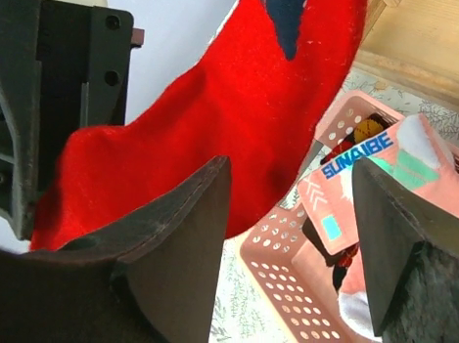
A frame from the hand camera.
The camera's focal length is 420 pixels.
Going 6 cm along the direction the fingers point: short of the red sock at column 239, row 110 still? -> no
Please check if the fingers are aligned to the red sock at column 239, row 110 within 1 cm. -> no
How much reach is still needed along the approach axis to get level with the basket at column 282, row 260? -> 9.2 cm ahead.
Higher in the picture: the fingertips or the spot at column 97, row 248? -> In the picture, the fingertips appear higher than the spot at column 97, row 248.
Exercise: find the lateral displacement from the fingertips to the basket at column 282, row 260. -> 1.2 cm left to line up with the basket at column 282, row 260.
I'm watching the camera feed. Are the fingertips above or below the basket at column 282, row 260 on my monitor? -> The fingertips appear above the basket at column 282, row 260 in the shot.
